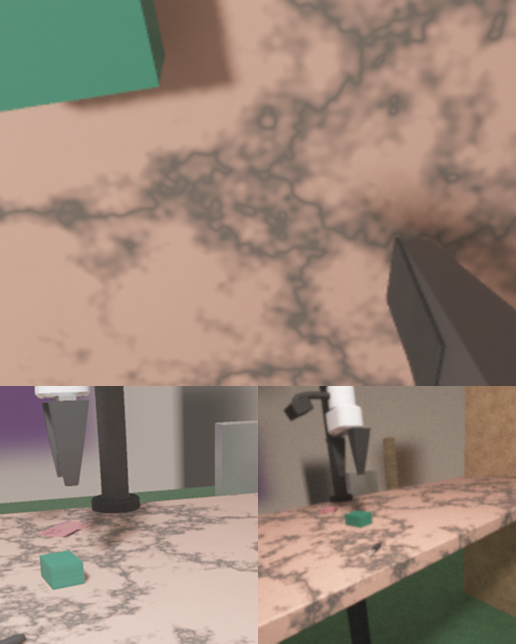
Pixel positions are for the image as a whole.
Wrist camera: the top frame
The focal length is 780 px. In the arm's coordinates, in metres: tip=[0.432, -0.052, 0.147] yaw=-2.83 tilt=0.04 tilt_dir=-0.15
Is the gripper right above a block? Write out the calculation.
Block: at (62, 26)
Where the gripper would land: (201, 69)
Error right in the image ~ -0.039 m
Error up in the image ~ 0.023 m
Image right, in the arm's axes = (cos(yaw), sin(yaw)) = (cos(-2.83), sin(-2.83)) = (-0.952, -0.307)
Image up, in the arm's axes = (-sin(yaw), cos(yaw)) = (0.307, -0.952)
Move = error right * image right + error up * image up = -0.039 * (-0.952, -0.307) + 0.023 * (0.307, -0.952) = (0.044, -0.010) m
New position = tip + move = (0.432, -0.052) + (0.044, -0.010) = (0.476, -0.062) m
Length of the move = sqrt(0.044**2 + (-0.010)**2) = 0.045 m
Lined up (within 0.02 m)? 0.045 >= 0.02, so no
